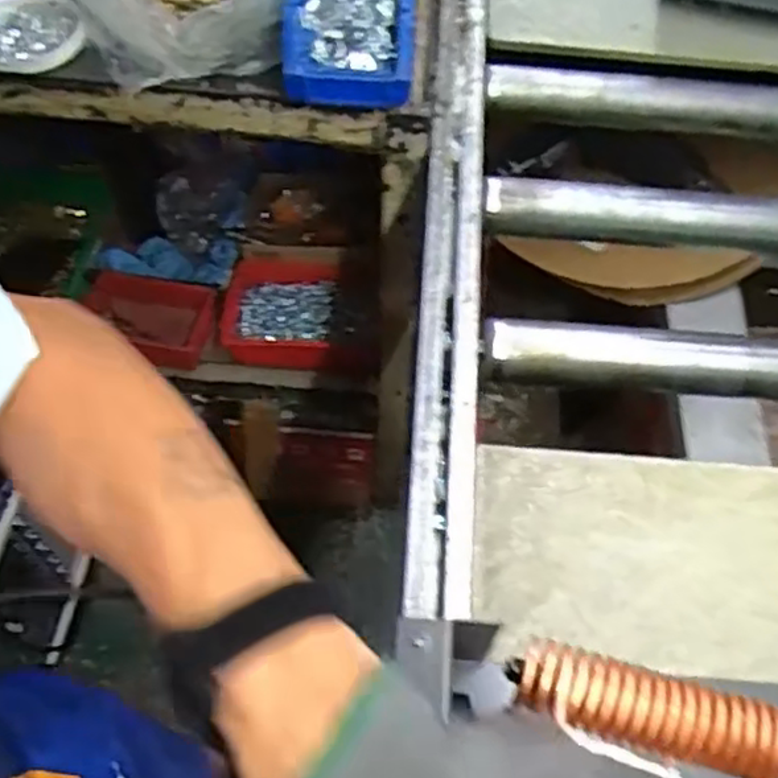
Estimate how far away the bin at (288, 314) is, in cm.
101.2
